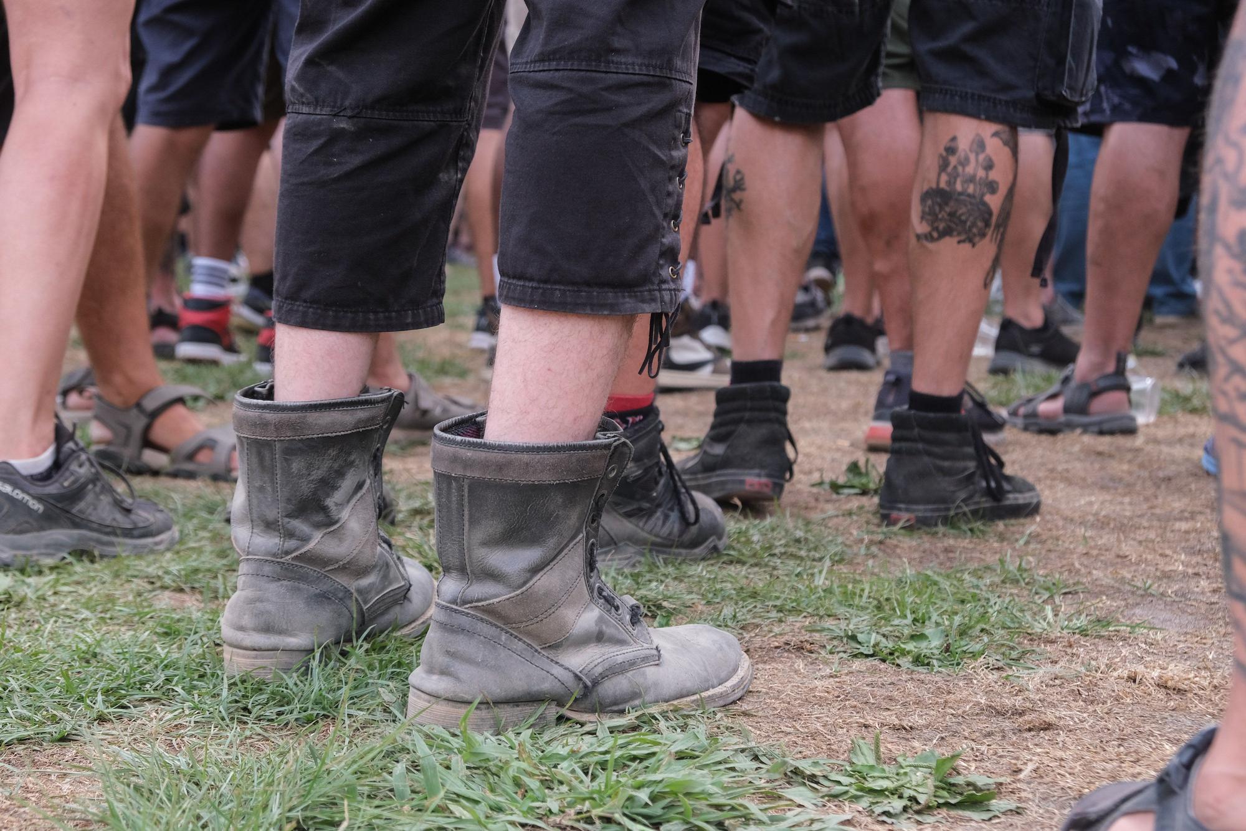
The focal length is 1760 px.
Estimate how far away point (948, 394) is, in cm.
230.3
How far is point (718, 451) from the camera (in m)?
2.378
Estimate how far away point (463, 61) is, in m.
1.709
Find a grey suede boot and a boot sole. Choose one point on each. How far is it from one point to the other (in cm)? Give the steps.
Grey suede boot: at (544, 595), depth: about 157.2 cm
Boot sole: at (553, 710), depth: about 158.6 cm
Difference across the image: about 10.5 cm
Depth difference = 158.6 - 157.2 = 1.4 cm
Total distance = sqrt(difference across the image^2 + depth difference^2) = sqrt(10.5^2 + 1.4^2) = 10.6 cm
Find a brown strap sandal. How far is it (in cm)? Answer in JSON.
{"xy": [153, 456], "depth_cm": 258.4}
